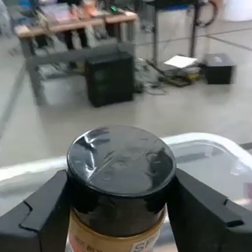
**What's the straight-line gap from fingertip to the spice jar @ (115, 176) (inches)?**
about 0.9 inches

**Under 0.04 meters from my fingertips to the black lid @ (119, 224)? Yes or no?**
yes

